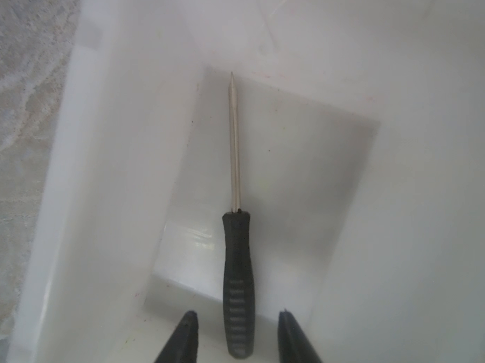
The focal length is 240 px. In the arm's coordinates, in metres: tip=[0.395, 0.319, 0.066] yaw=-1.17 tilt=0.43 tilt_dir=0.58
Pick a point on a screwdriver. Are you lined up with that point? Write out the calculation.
Screwdriver: at (237, 271)
Where the gripper would land: (255, 280)
Error right in the image: about -0.011 m
Error up in the image: about 0.006 m
Image right, in the arm's axes = (cos(yaw), sin(yaw)) = (cos(-1.17), sin(-1.17)) = (0.390, -0.921)
Image up, in the arm's axes = (-sin(yaw), cos(yaw)) = (0.921, 0.390)
Move = error right * image right + error up * image up = -0.011 * (0.390, -0.921) + 0.006 * (0.921, 0.390) = (0.001, 0.012) m
New position = tip + move = (0.395, 0.319) + (0.001, 0.012) = (0.396, 0.331) m
Distance to move = sqrt(0.001^2 + 0.012^2) = 0.012 m
Lined up (within 0.02 m)? 0.012 < 0.02, so yes
